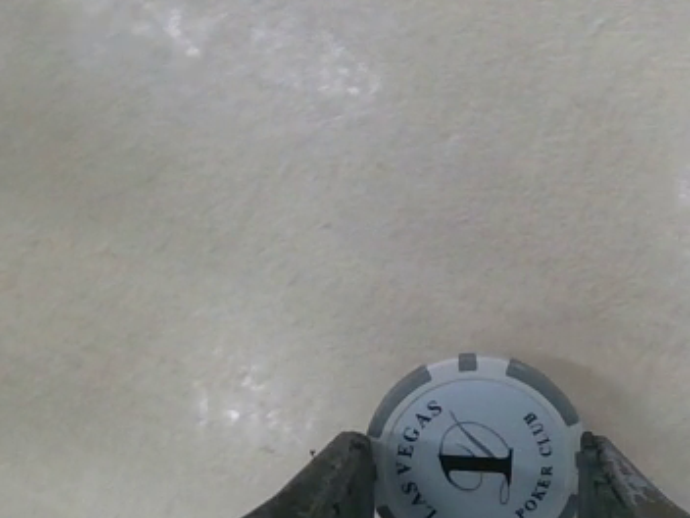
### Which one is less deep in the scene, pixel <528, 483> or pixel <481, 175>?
pixel <528, 483>

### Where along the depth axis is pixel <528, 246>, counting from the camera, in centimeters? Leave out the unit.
16.5

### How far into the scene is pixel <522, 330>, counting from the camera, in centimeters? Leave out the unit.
16.7

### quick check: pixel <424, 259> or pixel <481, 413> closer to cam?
pixel <481, 413>

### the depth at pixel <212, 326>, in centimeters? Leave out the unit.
18.5

